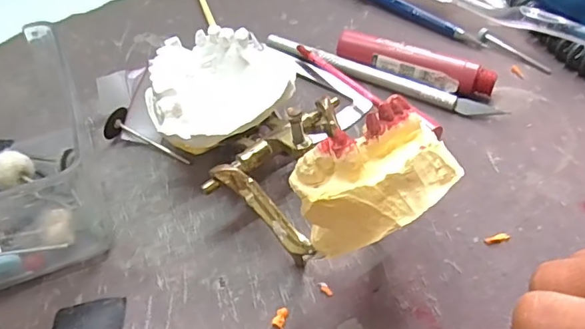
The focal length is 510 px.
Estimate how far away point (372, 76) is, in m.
0.277
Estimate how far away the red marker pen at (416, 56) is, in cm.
28.2
